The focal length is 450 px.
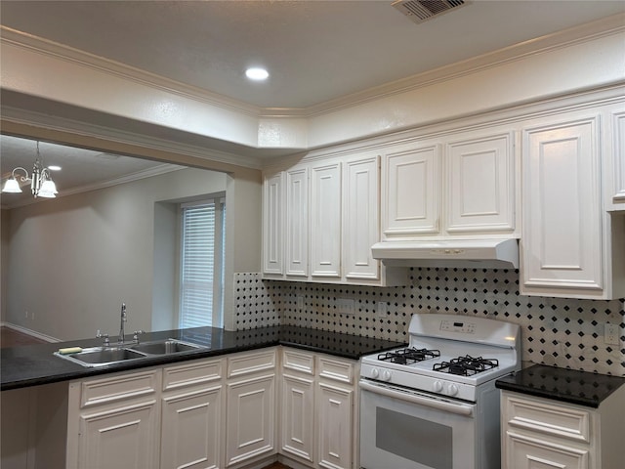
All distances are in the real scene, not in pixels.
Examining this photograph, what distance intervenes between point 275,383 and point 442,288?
141 centimetres

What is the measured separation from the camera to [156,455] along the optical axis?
2.65 m

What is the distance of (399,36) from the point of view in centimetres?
233

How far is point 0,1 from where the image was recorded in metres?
2.02

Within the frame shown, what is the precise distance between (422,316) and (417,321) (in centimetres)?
5

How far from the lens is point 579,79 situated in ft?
7.41

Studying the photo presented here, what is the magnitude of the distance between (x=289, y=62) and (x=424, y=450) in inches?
91.4

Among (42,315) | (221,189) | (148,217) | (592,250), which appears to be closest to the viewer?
(592,250)

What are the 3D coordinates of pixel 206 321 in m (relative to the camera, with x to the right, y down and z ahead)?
(-1.20, 0.99, 5.06)

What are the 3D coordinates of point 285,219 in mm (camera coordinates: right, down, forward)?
(-225, -127, 3742)

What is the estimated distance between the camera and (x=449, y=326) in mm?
2912

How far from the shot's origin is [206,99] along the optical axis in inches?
124

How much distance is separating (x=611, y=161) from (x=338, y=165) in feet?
5.77

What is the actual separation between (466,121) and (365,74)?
2.26 feet

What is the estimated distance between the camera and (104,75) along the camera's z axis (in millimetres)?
2662

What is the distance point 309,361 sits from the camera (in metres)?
3.15

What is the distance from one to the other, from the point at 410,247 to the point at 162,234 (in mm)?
3677

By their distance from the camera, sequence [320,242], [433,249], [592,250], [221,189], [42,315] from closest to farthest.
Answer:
[592,250] → [433,249] → [320,242] → [221,189] → [42,315]

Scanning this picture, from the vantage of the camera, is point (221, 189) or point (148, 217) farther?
point (148, 217)

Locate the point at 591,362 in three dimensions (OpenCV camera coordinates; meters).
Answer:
(1.50, 0.69, 2.41)

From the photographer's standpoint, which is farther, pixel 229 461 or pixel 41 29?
pixel 229 461

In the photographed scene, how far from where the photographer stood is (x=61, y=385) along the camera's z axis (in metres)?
2.37

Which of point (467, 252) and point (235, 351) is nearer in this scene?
point (467, 252)
